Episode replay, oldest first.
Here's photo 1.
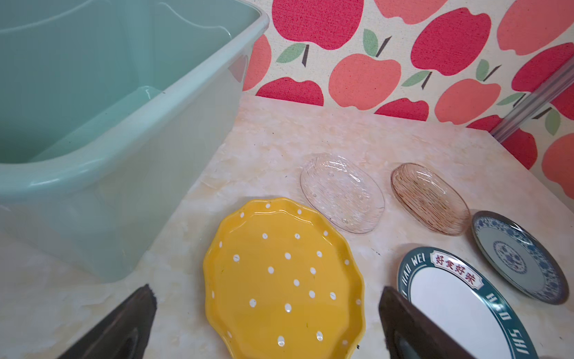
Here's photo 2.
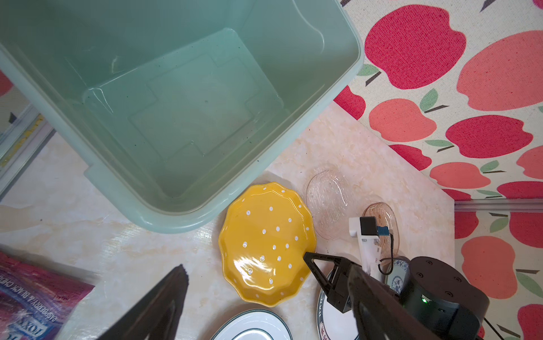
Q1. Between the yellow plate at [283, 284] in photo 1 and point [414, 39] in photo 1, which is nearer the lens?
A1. the yellow plate at [283, 284] in photo 1

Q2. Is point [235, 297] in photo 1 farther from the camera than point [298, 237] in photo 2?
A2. no

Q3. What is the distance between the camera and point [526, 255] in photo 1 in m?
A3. about 0.471 m

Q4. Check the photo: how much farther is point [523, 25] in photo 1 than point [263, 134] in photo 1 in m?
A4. about 0.110 m

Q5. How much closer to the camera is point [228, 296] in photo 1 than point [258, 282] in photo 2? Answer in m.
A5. 0.083 m

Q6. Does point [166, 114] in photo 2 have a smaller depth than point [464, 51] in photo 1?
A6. yes

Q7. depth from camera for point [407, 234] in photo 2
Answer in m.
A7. about 0.583 m

